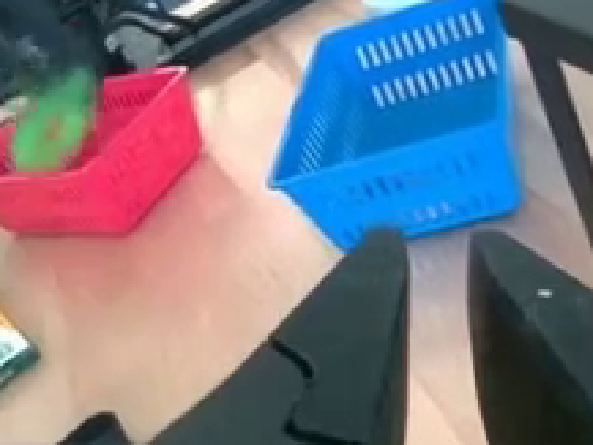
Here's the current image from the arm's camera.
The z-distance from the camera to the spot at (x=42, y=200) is 0.564 m.
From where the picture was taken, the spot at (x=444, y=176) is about 0.385 m away.
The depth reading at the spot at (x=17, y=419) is 0.455 m.
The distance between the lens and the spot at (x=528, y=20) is 0.211 m.
